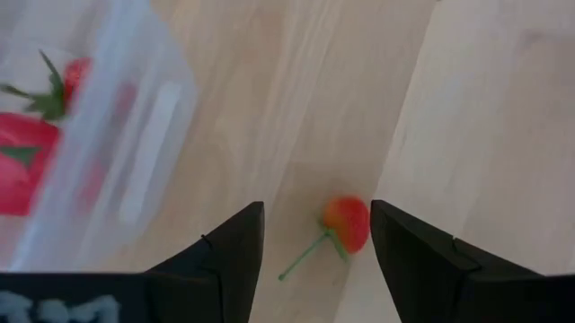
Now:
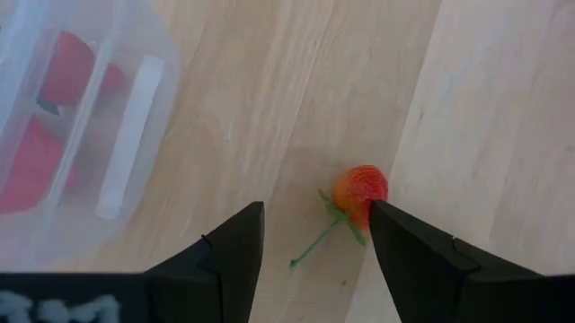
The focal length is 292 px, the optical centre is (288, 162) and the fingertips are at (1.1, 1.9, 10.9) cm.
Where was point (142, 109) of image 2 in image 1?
[160, 127]
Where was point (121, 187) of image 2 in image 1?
[141, 195]
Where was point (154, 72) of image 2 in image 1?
[171, 95]
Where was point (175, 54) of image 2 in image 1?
[191, 79]
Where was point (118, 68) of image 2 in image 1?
[137, 89]
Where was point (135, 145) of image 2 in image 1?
[153, 159]
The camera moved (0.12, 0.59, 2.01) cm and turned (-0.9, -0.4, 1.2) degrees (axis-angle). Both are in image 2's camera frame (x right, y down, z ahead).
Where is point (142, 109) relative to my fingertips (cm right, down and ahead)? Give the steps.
Match in image 1: (160, 127)
Lens distortion: small
With the camera's turn undone = (160, 127) rotated by (0.9, 0.4, -1.2) degrees = (161, 125)
Disparity in x = 161 - 142 = 19 px
Pixels from centre = 161 - 288 = -127 px
Depth = (focal length * move right - pixels from centre * move ahead) / disparity = (292 * 0.12 - (-127) * 2.01) / 19 = (35.04 - (-255.27)) / 19 = 290.31 / 19 = 15.3 cm
Right of the camera = (x - centre x) * depth / focal length = (142 - 288) * 15.3 / 292 = -7.7 cm
Down from the camera = (y - centre y) * depth / focal length = (109 - 162) * 15.3 / 292 = -2.8 cm
Offset = (right, down, depth) - fingertips = (-7.7, -2.8, 15.3) - (1.1, 1.9, 10.9) = (-8.8, -4.7, 4.4) cm
Between the fingers? no
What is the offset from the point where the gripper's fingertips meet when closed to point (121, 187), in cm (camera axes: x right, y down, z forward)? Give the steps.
Match in image 1: (141, 195)
Lens distortion: small
With the camera's turn undone = (141, 195) rotated by (0.9, 0.4, -1.2) degrees = (144, 193)
Disparity in x = 144 - 121 = 23 px
Pixels from centre = 144 - 288 = -144 px
Depth = (focal length * move right - pixels from centre * move ahead) / disparity = (292 * 0.12 - (-144) * 2.01) / 23 = (35.04 - (-289.44)) / 23 = 324.48 / 23 = 14.1 cm
Right of the camera = (x - centre x) * depth / focal length = (121 - 288) * 14.1 / 292 = -8.1 cm
Down from the camera = (y - centre y) * depth / focal length = (187 - 162) * 14.1 / 292 = 1.2 cm
Offset = (right, down, depth) - fingertips = (-8.1, 1.2, 14.1) - (1.1, 1.9, 10.9) = (-9.2, -0.7, 3.2) cm
Between the fingers? no
